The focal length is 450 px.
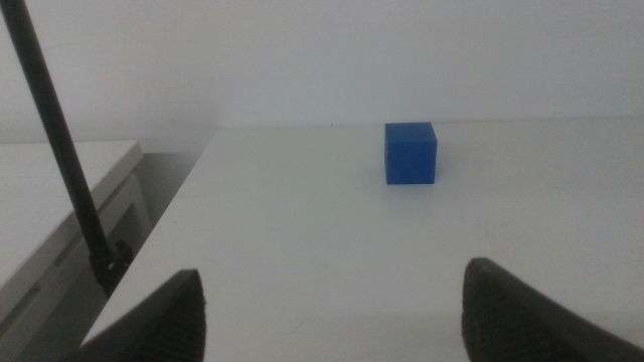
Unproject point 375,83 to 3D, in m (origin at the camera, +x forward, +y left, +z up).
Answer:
(0.596, -0.064, 0.130)

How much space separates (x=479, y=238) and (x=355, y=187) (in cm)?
14.2

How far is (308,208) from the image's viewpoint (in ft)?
1.492

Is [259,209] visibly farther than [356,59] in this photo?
No

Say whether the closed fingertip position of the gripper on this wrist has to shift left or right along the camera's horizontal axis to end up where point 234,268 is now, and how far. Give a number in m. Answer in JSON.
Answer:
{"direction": "left", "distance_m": 0.080}

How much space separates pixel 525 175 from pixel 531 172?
11mm

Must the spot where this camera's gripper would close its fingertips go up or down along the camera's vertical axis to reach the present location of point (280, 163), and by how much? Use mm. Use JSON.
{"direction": "up", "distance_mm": 53}

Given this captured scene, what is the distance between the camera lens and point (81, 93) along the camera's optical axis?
631mm

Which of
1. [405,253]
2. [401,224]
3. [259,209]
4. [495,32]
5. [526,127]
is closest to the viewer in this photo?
[405,253]

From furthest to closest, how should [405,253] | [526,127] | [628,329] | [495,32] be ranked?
[526,127] → [495,32] → [405,253] → [628,329]

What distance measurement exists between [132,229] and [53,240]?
195 mm

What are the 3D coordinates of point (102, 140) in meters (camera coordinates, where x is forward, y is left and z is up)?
(0.666, 0.327, 0.063)

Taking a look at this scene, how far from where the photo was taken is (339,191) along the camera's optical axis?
479mm

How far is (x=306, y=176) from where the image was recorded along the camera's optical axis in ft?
1.685

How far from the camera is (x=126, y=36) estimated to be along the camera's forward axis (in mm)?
588

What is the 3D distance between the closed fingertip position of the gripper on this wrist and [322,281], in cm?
24.7

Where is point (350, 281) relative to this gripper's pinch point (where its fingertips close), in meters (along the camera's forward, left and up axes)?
(0.240, -0.015, -0.048)

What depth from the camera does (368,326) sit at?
1.045ft

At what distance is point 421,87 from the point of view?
59.4 cm

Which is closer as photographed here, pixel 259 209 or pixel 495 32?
pixel 259 209

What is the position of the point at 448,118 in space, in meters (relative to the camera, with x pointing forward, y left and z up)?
(0.612, -0.163, 0.088)

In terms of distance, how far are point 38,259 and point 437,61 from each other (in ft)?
1.595

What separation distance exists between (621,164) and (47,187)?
24.99 inches

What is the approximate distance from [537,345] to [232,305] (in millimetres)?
290

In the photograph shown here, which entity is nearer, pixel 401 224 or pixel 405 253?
pixel 405 253

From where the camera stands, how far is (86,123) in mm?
654

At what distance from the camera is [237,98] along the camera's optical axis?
2.030 feet
